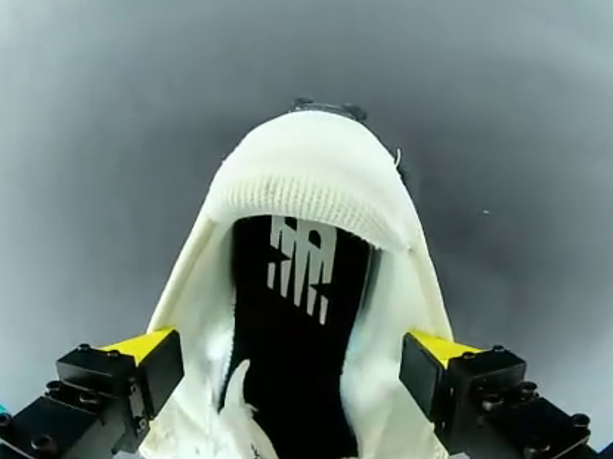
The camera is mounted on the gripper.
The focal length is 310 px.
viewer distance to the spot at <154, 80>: 174 mm
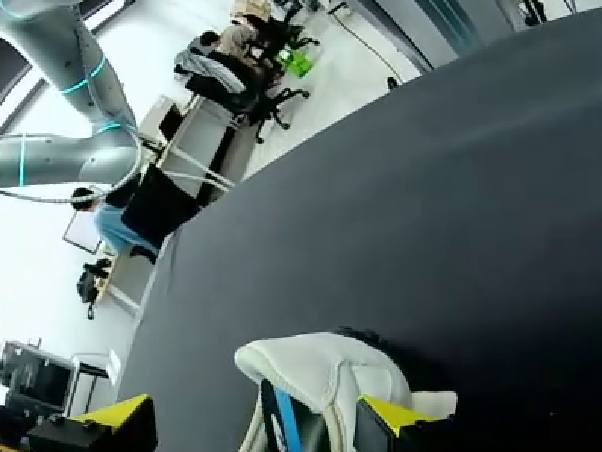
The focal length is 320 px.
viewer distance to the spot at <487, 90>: 250 mm
